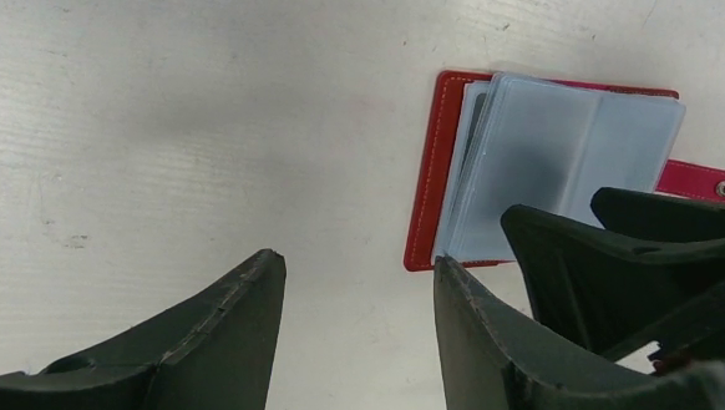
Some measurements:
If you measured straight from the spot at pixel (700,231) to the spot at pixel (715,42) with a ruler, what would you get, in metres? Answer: 0.140 metres
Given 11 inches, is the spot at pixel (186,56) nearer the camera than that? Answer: Yes
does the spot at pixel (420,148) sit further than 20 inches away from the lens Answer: No
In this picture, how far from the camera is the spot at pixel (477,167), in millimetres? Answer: 261 millimetres
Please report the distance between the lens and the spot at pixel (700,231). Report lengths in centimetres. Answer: 23.1 centimetres
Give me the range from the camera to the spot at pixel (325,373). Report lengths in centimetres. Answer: 29.3 centimetres
